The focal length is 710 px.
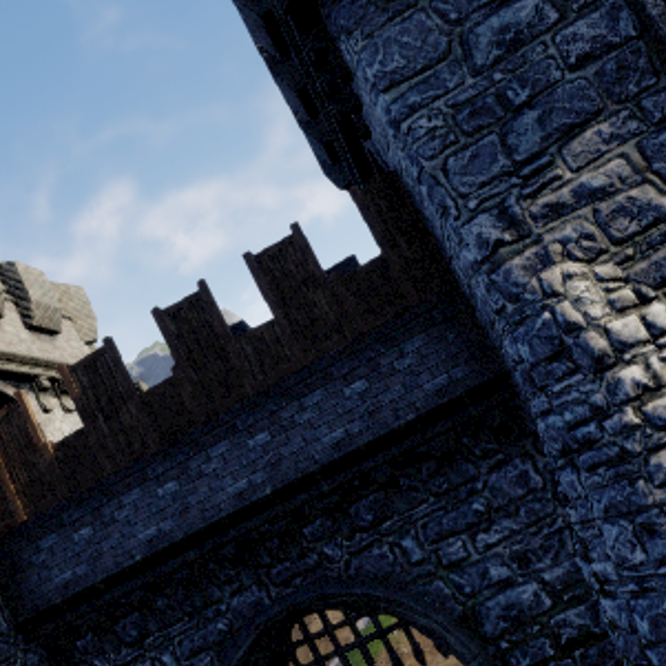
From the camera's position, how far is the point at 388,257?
11.7m

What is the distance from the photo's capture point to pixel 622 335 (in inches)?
324

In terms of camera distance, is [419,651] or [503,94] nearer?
[503,94]

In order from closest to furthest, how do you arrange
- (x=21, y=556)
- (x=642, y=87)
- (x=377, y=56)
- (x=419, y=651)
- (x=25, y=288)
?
(x=642, y=87) < (x=377, y=56) < (x=21, y=556) < (x=419, y=651) < (x=25, y=288)

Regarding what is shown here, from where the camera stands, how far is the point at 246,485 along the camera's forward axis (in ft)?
38.8

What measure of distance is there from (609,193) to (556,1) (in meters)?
2.44

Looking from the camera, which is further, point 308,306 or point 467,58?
point 308,306

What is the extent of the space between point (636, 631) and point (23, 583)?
10.2 metres

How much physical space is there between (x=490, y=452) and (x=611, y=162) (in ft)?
16.1

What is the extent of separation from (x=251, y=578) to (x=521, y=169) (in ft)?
25.5

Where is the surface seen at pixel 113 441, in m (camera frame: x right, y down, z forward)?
(-3.92, 1.97, 12.14)

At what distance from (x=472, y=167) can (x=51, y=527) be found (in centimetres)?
944

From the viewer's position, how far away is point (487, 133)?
9.10 m

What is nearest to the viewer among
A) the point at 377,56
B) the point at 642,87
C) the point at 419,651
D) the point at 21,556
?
the point at 642,87

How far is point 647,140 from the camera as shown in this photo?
8.74 metres

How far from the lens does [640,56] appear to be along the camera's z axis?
891cm

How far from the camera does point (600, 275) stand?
850 cm

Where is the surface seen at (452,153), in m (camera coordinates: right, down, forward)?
(1.41, -2.13, 9.14)

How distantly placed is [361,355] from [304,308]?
1.23 m

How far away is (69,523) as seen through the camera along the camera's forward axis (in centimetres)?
1232

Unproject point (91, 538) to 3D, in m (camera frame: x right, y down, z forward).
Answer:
(-4.41, 3.77, 12.20)

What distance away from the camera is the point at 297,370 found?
11.7 meters

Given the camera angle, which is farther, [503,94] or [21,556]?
[21,556]
